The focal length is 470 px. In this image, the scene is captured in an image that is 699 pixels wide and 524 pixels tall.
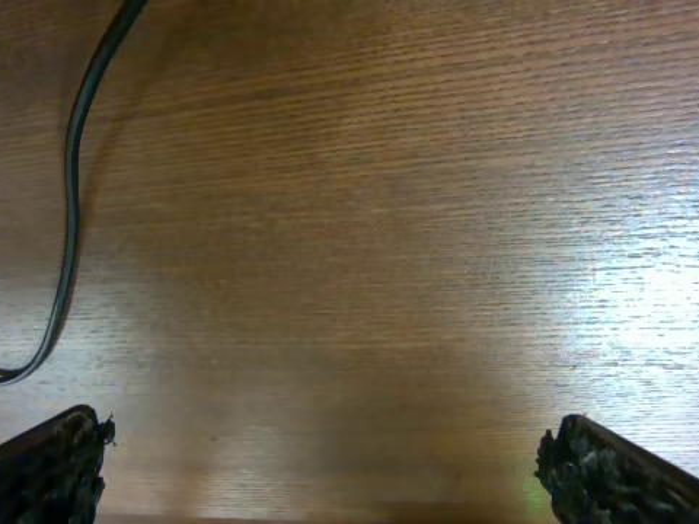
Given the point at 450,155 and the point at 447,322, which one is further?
the point at 447,322

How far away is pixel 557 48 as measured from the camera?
14.7 centimetres

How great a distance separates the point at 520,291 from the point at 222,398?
149 millimetres

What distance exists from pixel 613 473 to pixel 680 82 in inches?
5.05

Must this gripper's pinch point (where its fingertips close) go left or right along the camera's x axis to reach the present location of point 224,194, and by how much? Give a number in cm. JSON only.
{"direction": "left", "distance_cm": 4.5}

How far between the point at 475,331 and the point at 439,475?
3.48 inches

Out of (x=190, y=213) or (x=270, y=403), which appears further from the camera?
(x=270, y=403)

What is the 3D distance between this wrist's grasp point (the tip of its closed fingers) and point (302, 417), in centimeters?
14.5

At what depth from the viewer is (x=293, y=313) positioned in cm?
20.5

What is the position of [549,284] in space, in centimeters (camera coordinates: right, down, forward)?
(7.7, 0.9, 18.4)

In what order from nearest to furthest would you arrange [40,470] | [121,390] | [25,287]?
1. [40,470]
2. [25,287]
3. [121,390]

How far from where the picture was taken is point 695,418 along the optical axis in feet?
0.666

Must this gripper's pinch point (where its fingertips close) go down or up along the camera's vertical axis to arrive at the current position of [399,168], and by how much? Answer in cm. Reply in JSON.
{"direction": "up", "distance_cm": 6.8}

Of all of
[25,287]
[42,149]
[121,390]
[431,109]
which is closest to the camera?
[431,109]

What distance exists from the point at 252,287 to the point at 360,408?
7.8 centimetres

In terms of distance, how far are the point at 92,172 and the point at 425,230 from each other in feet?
0.443

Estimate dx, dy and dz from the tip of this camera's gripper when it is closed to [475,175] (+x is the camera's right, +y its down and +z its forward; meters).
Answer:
(0.048, -0.065, 0.074)

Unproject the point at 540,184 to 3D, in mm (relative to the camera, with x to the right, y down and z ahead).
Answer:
(67, -27, 167)

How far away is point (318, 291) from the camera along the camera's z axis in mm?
198

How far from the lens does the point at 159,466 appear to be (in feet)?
0.866

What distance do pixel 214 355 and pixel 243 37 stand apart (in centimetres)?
13.9

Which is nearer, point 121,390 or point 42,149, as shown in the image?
point 42,149

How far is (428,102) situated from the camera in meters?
0.159

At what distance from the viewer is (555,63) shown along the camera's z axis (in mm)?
149

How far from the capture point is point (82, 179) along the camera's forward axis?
188 mm

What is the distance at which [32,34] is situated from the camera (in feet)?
0.539

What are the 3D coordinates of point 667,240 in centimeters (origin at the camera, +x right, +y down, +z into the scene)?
(11.3, -0.7, 17.1)
